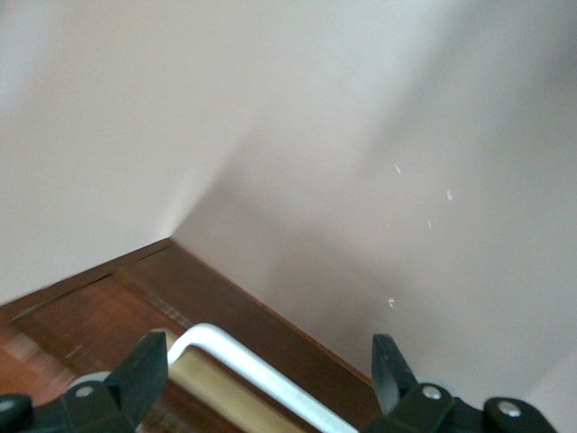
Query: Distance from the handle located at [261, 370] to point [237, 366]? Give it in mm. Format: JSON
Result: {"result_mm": 16}
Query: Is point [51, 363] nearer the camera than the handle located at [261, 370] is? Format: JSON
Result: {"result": true}
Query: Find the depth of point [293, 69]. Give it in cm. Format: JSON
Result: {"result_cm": 34.3}
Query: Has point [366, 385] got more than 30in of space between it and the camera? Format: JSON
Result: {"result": false}
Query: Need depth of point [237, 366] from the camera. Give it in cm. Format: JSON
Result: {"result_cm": 22.6}
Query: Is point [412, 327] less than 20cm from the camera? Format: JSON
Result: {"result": false}
